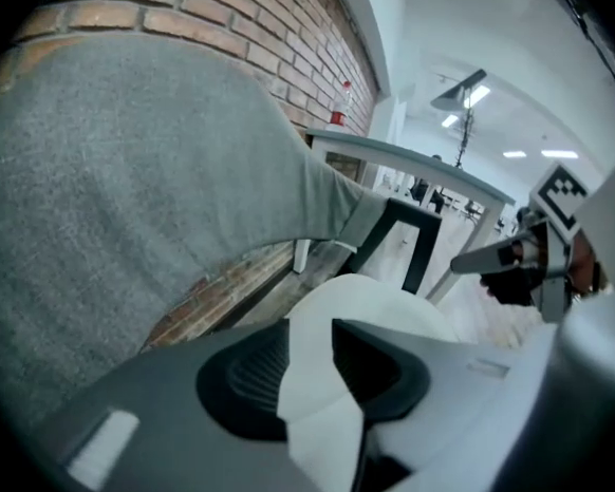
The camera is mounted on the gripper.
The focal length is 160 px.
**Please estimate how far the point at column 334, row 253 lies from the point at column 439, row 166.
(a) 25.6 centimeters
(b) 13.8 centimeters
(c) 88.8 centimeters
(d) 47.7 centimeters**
(c)

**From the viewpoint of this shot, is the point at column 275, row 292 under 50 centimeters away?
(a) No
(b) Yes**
(a)

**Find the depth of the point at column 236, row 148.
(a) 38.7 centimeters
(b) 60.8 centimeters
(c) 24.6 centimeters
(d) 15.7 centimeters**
(d)

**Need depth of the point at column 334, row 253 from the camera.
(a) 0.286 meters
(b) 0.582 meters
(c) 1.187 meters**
(c)

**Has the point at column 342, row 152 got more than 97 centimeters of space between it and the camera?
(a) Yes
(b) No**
(b)

